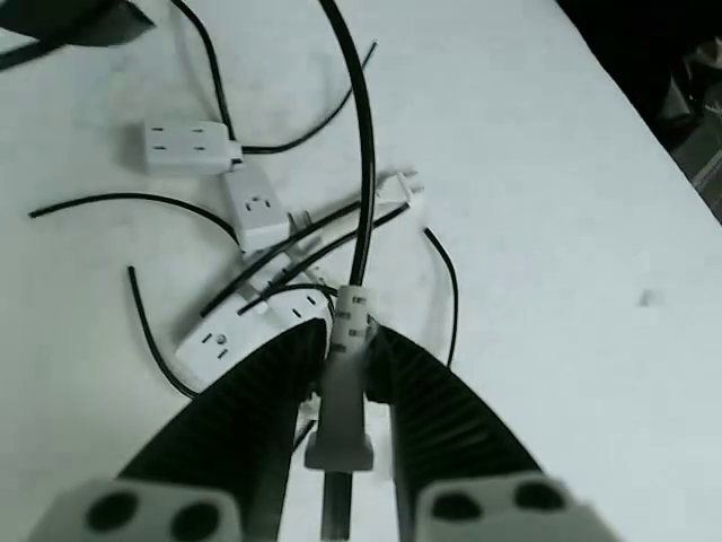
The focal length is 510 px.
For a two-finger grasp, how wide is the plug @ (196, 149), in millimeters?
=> About 31 mm
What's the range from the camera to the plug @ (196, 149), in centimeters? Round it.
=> About 30 cm
